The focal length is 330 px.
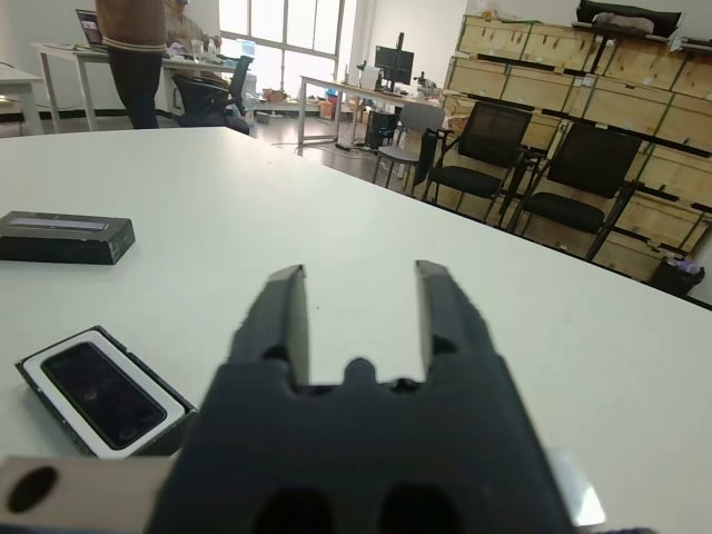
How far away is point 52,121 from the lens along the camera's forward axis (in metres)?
2.828

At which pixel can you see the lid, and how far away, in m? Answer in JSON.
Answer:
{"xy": [65, 233], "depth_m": 0.302}

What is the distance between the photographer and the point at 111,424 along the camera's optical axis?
170 mm

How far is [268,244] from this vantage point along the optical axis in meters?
0.405

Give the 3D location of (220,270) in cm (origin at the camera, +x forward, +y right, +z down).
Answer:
(34.0, -15.1, -1.5)

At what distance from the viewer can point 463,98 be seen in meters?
2.732

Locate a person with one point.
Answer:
(132,56)

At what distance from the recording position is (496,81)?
2593mm

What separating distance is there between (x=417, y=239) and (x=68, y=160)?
0.572 meters

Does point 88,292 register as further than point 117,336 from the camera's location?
Yes

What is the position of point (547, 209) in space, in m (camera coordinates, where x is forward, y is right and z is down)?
(2.007, 1.097, -0.461)

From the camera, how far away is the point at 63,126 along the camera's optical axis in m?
2.922

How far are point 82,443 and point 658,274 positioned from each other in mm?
2503

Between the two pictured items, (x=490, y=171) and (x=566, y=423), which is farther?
(x=490, y=171)

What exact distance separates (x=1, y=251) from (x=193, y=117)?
311.3cm

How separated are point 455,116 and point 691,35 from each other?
1.503 metres

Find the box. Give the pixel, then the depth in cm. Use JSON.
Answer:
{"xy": [100, 389], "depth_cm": 18.6}

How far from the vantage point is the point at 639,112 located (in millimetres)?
2055

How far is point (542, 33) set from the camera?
230.3 cm

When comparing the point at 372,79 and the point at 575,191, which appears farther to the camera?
the point at 372,79
